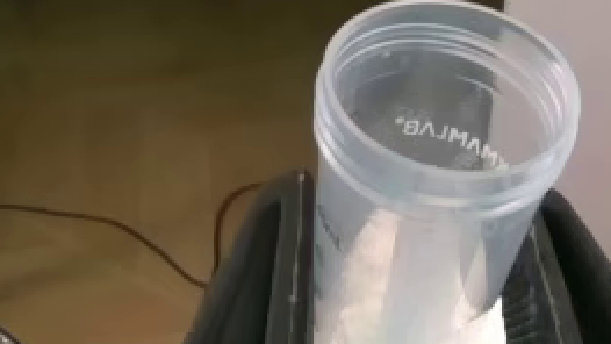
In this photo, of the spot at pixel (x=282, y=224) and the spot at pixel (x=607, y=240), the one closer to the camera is the spot at pixel (x=282, y=224).
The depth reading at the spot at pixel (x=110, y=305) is 137 cm.
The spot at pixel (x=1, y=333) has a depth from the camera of 115 cm.
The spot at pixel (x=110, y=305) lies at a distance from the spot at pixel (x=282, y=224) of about 133 cm.
